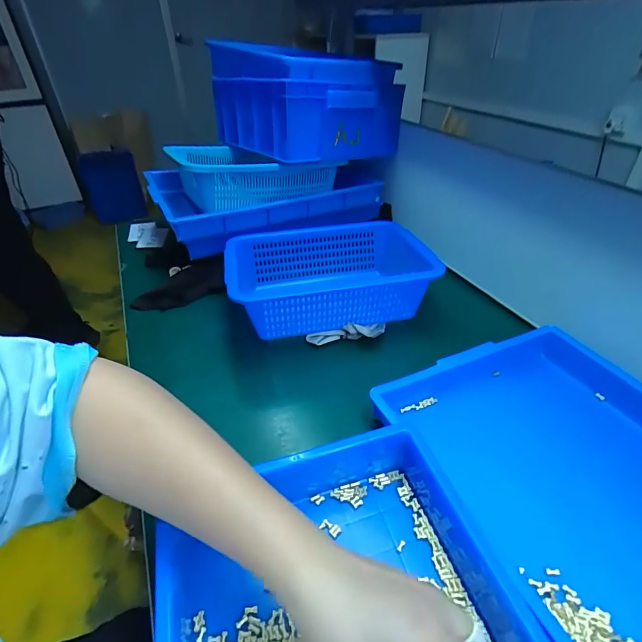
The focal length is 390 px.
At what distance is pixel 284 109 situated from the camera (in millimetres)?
676

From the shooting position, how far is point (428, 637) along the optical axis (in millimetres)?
214

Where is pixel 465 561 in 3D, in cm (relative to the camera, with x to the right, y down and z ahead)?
(12.5, 20.8, 34.1)

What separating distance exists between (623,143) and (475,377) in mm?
1676

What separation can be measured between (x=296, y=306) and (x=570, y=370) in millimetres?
364

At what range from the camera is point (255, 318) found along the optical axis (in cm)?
54.2

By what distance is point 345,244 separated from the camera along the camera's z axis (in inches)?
28.21

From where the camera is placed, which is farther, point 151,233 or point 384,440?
point 151,233

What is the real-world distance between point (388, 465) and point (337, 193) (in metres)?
0.522

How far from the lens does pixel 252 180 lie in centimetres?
72.0

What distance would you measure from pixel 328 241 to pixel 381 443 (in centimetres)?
42.0

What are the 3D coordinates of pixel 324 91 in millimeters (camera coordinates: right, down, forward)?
(6, -370, 633)

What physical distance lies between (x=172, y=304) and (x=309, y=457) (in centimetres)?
42.1

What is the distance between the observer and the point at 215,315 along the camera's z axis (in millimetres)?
663

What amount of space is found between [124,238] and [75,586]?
0.956 m

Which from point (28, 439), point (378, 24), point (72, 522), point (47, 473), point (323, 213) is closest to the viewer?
point (28, 439)

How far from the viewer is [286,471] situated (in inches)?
14.25

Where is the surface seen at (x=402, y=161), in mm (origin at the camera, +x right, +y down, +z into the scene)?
(164, -321, 796)

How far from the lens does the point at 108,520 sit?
123.3cm

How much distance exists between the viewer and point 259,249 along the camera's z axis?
0.687 meters

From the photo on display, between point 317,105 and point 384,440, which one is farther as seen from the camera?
point 317,105

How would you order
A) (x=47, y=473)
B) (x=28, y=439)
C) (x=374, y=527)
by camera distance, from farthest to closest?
(x=374, y=527)
(x=47, y=473)
(x=28, y=439)

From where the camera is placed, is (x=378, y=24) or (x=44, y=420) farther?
(x=378, y=24)
